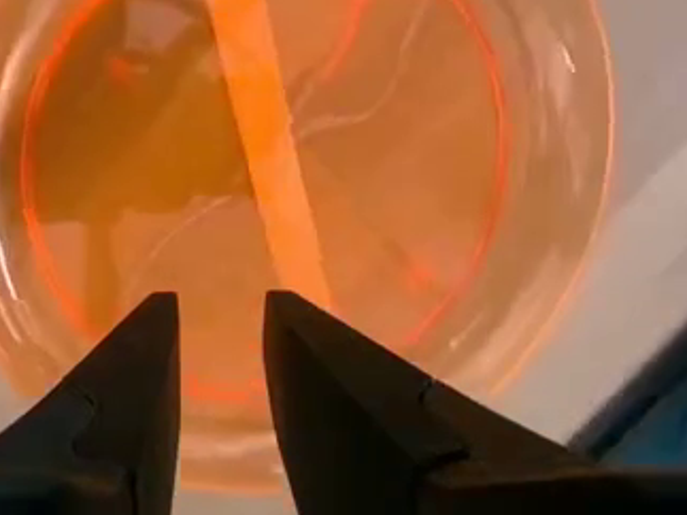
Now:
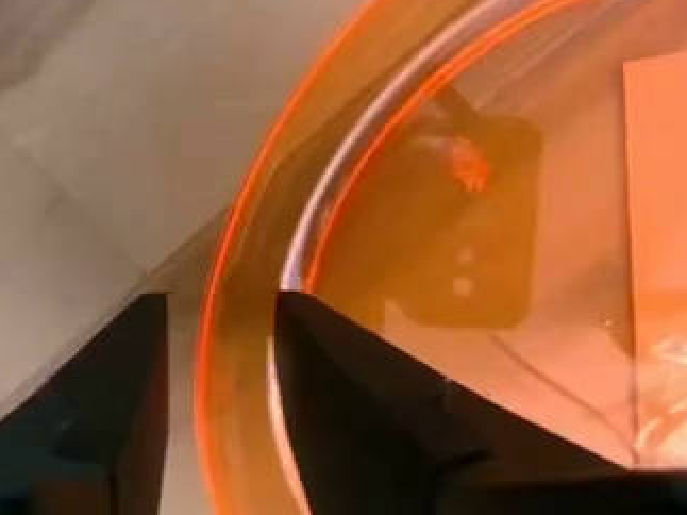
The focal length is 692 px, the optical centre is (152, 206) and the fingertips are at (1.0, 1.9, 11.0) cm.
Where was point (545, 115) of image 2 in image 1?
[167, 36]
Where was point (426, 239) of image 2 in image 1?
[114, 147]
